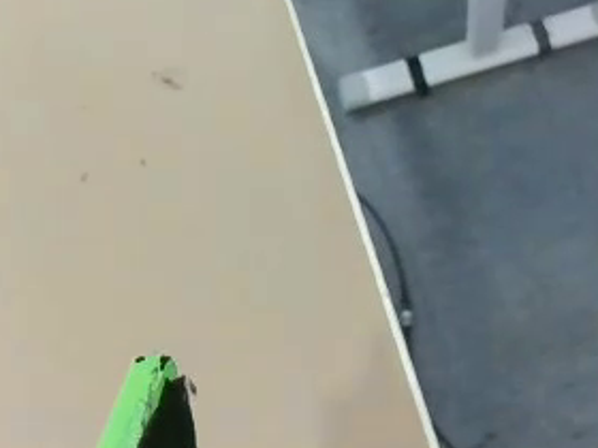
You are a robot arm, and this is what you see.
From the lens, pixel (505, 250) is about 45 inches away.
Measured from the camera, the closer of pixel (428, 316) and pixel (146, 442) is pixel (146, 442).
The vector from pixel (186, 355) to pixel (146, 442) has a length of 10 inches.
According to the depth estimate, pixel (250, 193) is 15 inches from the camera.
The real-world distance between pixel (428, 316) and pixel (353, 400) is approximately 31 inches.
